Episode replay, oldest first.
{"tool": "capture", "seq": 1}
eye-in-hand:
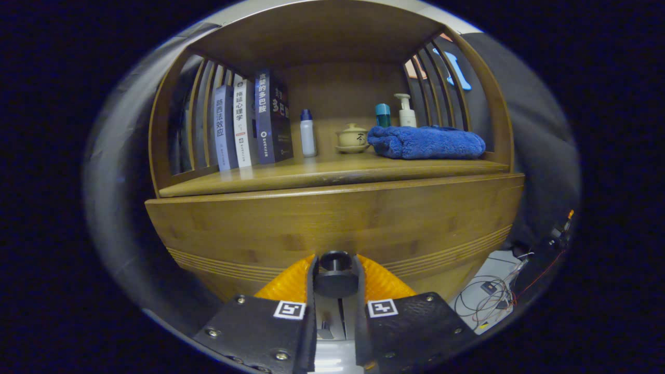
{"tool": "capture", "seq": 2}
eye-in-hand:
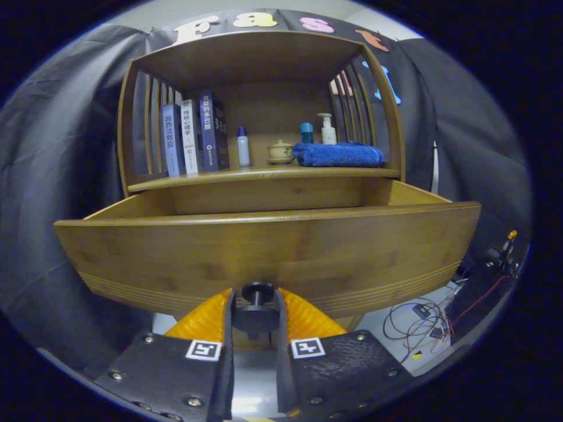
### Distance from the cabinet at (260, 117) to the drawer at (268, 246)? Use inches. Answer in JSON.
{"result_in": 23.8}

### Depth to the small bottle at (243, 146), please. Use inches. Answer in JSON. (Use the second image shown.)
{"result_in": 20.4}

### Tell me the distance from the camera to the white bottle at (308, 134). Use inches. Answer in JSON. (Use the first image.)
{"result_in": 14.8}

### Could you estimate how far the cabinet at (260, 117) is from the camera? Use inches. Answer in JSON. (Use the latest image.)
{"result_in": 23.0}

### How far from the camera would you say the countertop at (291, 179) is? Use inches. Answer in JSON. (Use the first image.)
{"result_in": 6.1}

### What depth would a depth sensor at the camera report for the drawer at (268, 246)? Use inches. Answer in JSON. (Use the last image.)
{"result_in": 5.2}

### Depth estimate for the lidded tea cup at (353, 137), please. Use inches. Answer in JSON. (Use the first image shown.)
{"result_in": 14.4}

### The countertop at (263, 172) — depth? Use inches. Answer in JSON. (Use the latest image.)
{"result_in": 11.8}

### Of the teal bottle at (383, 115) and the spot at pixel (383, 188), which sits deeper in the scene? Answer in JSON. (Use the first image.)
{"result": "teal bottle at (383, 115)"}

